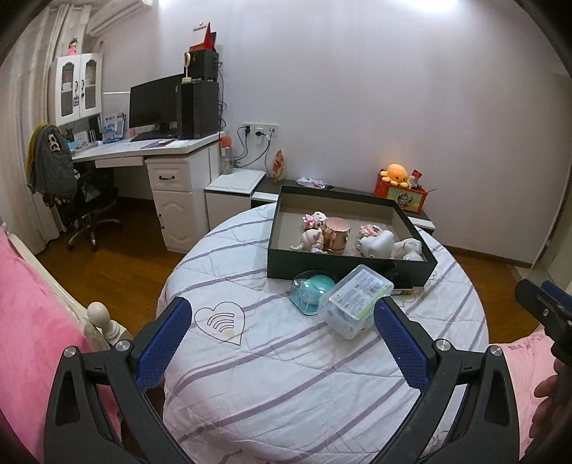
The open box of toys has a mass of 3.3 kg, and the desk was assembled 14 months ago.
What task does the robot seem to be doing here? Sorting or packing soft toys
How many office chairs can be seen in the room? One
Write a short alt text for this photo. Dark gripper fingers reach over a pale striped surface holding an open box of soft toys, with a desk in the room behind.
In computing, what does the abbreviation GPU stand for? Graphics processing unit
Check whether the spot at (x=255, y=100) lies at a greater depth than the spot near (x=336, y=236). Yep
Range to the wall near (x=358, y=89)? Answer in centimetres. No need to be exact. 114
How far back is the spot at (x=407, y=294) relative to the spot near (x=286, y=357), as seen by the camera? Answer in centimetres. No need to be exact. 9
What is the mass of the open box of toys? 3.3 kg
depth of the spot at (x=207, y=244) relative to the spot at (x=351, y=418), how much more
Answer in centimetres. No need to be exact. 23
